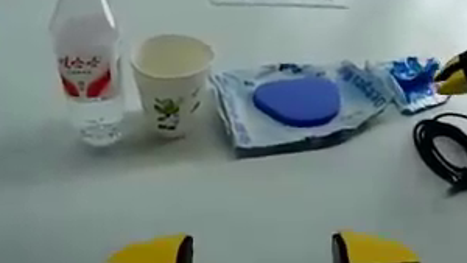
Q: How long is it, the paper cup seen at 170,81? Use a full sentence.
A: The longest visible dimension of the paper cup seen at 170,81 is 9.2 centimetres.
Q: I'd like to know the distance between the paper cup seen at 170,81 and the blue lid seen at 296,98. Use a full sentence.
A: The estimated distance from the blue lid seen at 296,98 to the paper cup seen at 170,81 is 16.0 centimetres.
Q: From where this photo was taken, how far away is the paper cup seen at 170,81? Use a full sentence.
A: From where the picture was taken, the paper cup seen at 170,81 is about 25.4 centimetres away.
